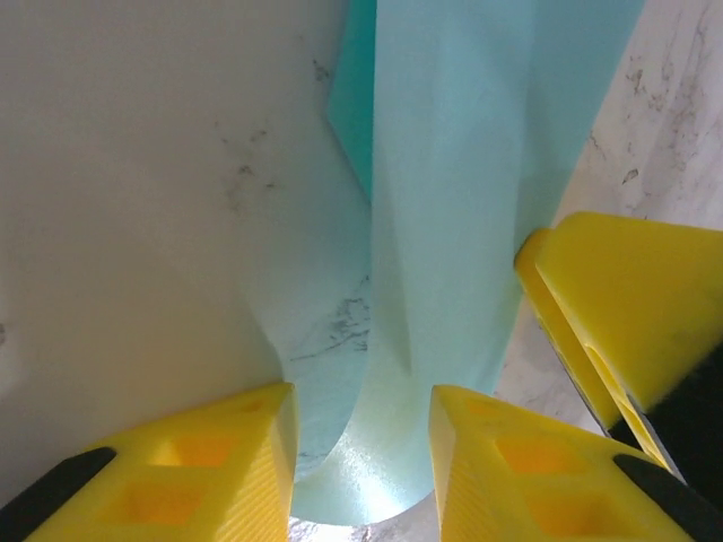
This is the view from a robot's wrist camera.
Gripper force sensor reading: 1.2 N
How do the surface at [656, 95] and the sheet seen at [475, 169] compare, which is closer to the camera?
Answer:
The sheet seen at [475, 169] is the nearer one.
Next, the distance between the sheet seen at [475, 169] and the surface at [293, 344]. [cm]
Answer:
Roughly 5.8 cm.
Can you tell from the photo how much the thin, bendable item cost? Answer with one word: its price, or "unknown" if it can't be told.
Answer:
Unknown
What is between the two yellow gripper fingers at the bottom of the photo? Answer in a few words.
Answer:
A curved, pale blue sheet
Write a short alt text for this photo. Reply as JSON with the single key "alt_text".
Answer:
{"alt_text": "Yellow gripper fingers around a curved pale blue sheet above a marble-patterned surface"}
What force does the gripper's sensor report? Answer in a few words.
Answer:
1.2 N
Along the viewing direction, how far away is the surface at [331, 357], in cm?
Answer:
9.6 cm from the camera.
